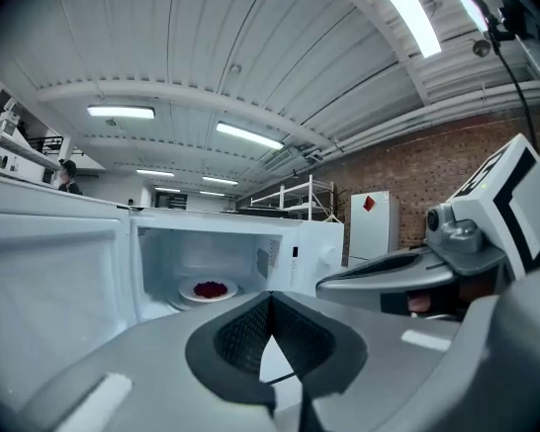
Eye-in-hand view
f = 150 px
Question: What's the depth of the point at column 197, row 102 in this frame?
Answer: 1.75 m, roughly.

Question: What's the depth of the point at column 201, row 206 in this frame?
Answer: 4.64 m, roughly.

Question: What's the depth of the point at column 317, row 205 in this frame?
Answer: 2.71 m, roughly.

